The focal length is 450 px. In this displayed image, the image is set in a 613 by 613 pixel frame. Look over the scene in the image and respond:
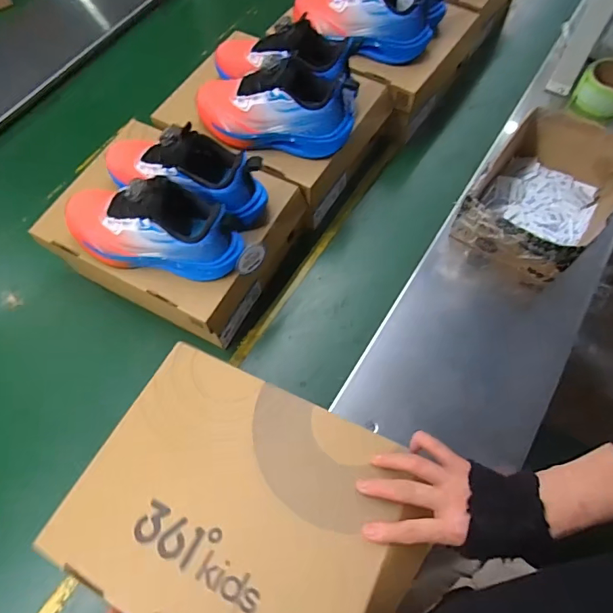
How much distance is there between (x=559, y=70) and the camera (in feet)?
2.70

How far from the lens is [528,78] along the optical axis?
2.827 feet

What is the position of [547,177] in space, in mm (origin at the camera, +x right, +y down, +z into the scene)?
(382, -205, 717)

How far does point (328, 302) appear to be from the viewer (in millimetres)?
688

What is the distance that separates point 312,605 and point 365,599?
4.4 cm

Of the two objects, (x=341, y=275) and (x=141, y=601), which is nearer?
(x=141, y=601)

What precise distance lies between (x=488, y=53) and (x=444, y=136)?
299 mm

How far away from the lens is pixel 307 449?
45.1 centimetres

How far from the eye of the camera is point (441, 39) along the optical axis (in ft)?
2.55

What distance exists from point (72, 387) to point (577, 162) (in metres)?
0.88

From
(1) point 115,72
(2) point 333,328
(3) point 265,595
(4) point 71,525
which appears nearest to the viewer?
(3) point 265,595

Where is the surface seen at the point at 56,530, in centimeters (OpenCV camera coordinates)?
(-23.6, 21.2, 42.6)

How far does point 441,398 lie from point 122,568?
0.41 meters

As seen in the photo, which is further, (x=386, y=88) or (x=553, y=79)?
(x=553, y=79)

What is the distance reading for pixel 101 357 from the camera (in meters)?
0.69

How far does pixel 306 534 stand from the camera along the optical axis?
0.41m

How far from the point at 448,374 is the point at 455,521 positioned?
0.26 m

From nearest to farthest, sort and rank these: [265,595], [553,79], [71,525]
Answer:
1. [265,595]
2. [71,525]
3. [553,79]

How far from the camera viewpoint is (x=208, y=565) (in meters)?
0.40

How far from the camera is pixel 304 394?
2.109 ft

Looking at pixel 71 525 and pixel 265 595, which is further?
pixel 71 525

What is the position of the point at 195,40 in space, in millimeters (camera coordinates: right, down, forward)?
(-254, -610, 1037)

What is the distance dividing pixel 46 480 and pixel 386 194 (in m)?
0.68
